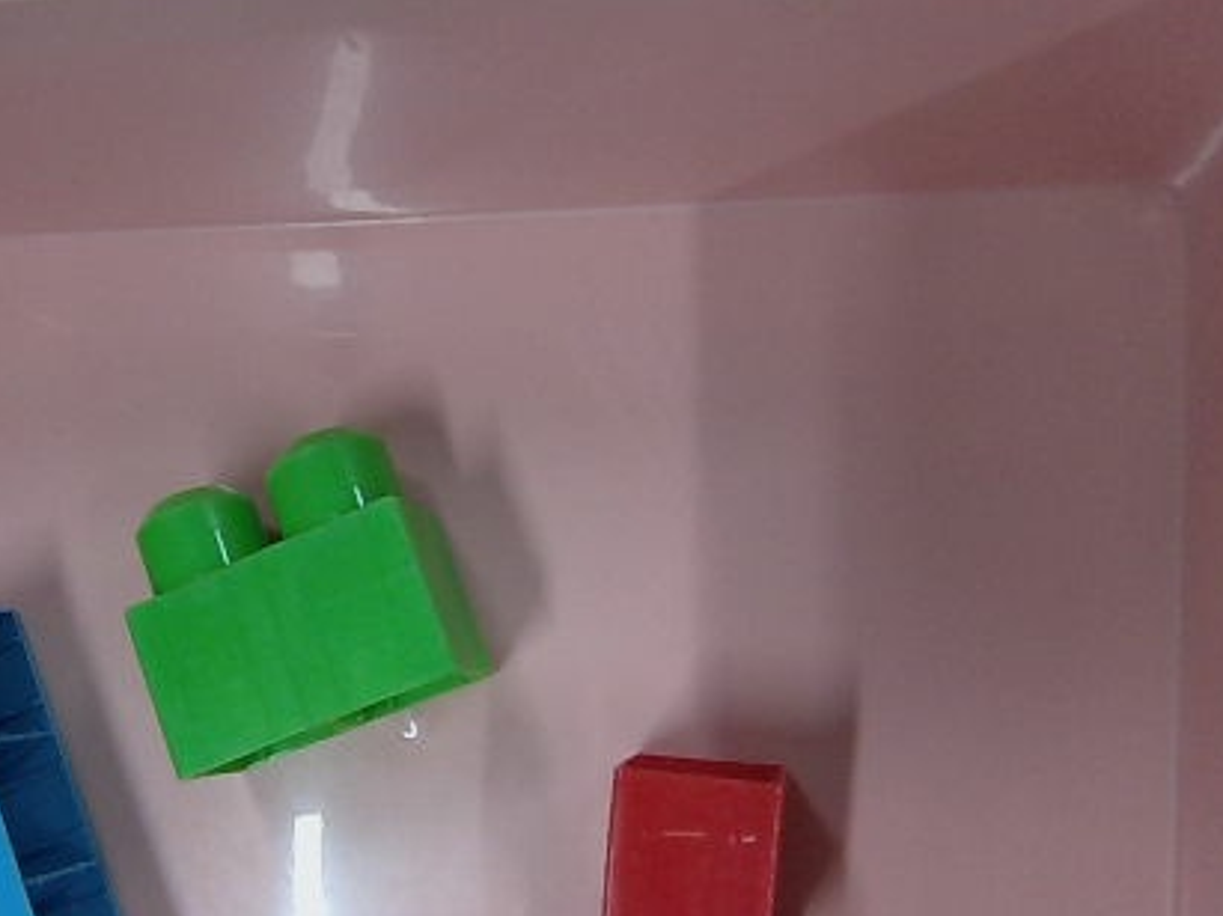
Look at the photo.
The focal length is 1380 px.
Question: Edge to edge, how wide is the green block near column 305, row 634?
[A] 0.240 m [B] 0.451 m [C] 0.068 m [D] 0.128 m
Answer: [C] 0.068 m

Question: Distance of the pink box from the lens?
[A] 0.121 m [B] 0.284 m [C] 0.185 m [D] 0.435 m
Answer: [B] 0.284 m

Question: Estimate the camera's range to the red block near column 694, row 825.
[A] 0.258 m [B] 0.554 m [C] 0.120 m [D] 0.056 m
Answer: [A] 0.258 m

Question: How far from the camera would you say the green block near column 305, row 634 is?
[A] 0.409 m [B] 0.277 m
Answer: [B] 0.277 m

